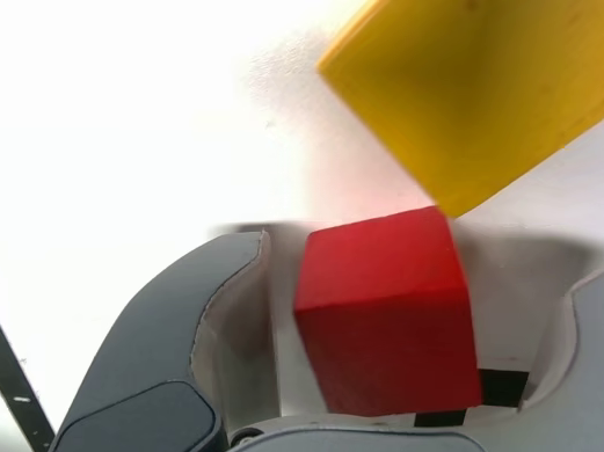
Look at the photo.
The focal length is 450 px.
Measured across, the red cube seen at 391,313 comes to 39 mm.
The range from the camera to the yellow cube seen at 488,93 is 77 mm.
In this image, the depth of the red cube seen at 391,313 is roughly 103 mm.
